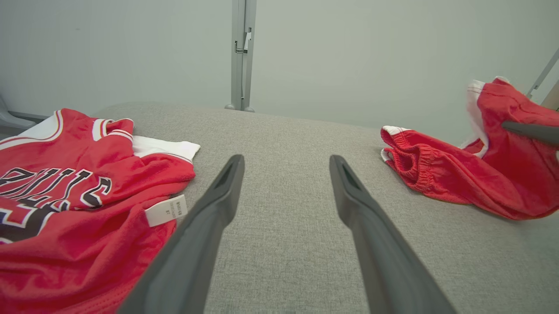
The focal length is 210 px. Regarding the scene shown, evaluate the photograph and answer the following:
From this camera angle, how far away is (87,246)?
5.69 inches

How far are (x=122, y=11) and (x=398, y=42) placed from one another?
31.19 inches

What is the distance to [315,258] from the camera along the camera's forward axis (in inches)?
7.51

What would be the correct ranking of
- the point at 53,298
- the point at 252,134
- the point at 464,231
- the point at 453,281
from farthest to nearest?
the point at 252,134 > the point at 464,231 > the point at 453,281 > the point at 53,298

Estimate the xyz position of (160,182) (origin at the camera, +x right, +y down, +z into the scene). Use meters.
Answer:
(-0.120, 0.034, 0.212)

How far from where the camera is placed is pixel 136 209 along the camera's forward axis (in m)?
0.155

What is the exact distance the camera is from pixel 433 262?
0.661 ft

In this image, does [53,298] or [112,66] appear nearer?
[53,298]

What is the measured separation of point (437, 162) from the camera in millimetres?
264

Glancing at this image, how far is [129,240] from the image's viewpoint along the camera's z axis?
15.1 centimetres

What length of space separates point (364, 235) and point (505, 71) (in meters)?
0.906

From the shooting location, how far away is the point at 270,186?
25.1 centimetres

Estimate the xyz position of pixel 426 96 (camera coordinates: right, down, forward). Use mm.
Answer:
(475, -173, 681)

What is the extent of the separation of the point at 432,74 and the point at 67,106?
124.7 centimetres

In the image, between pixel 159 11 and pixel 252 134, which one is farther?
pixel 159 11

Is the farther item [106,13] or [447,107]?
[447,107]

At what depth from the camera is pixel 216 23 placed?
0.595m

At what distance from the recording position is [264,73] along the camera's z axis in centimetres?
67.6

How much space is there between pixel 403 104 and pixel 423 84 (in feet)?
0.266

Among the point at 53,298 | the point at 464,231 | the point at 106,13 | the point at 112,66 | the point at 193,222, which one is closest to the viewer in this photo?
the point at 193,222

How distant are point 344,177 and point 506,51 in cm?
86.8

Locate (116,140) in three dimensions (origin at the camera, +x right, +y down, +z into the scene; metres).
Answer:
(-0.195, -0.011, 0.249)

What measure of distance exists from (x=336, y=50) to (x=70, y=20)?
79.4cm
